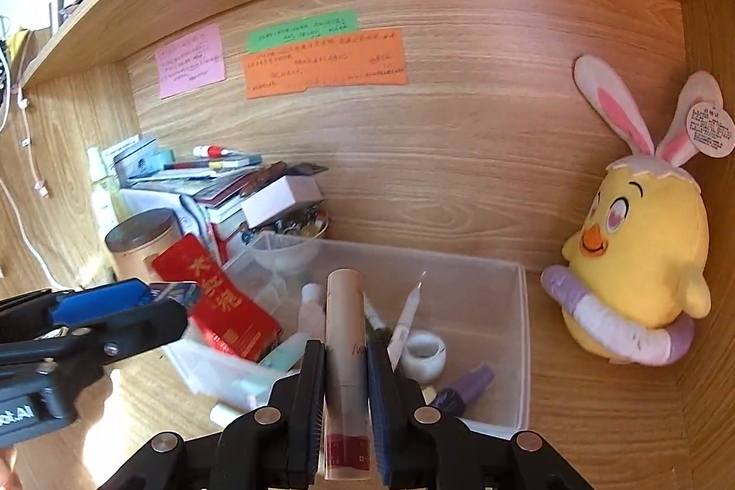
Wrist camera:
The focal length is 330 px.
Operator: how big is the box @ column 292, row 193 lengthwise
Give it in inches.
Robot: 4
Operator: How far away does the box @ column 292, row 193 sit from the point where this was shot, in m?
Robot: 0.35
